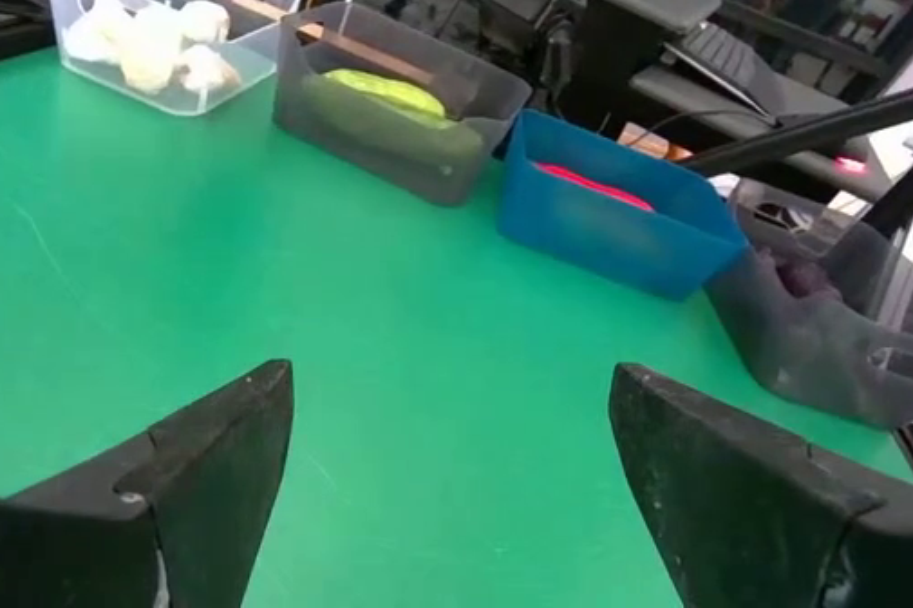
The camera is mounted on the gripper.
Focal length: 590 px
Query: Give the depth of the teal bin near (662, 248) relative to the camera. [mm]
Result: The camera sees the teal bin near (662, 248) at a depth of 444 mm.
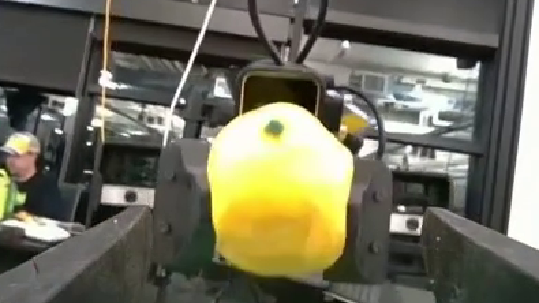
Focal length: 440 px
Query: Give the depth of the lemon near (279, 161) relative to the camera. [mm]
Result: The camera sees the lemon near (279, 161) at a depth of 128 mm.
